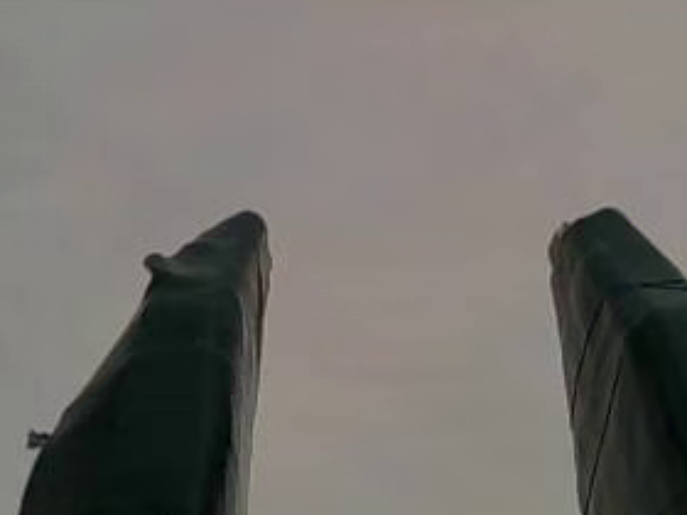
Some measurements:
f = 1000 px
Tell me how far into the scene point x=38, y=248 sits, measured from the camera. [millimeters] 447 mm
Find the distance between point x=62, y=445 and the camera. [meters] 0.072 m
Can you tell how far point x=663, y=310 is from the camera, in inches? 3.3 in
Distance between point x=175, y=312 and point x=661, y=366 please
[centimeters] 3.8 cm
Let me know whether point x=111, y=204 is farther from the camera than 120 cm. No
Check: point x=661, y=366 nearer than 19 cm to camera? Yes
